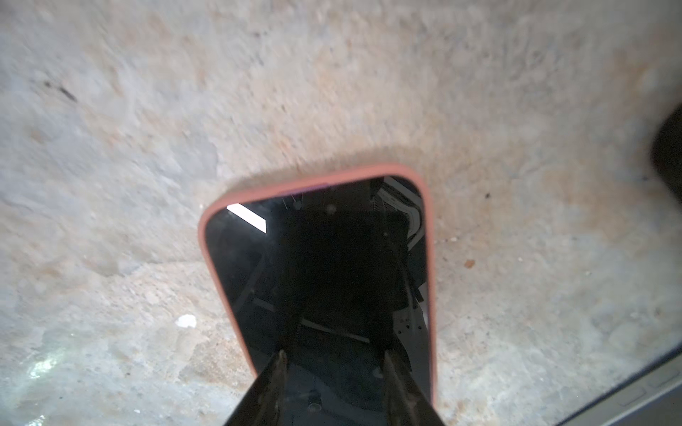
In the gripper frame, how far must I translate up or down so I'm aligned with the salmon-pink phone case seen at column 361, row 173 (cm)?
Go 6.7 cm up.
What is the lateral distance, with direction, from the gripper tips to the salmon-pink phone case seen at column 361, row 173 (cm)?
That's 1.2 cm right.
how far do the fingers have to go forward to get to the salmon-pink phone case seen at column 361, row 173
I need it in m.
Roughly 0.017 m ahead of the tips.
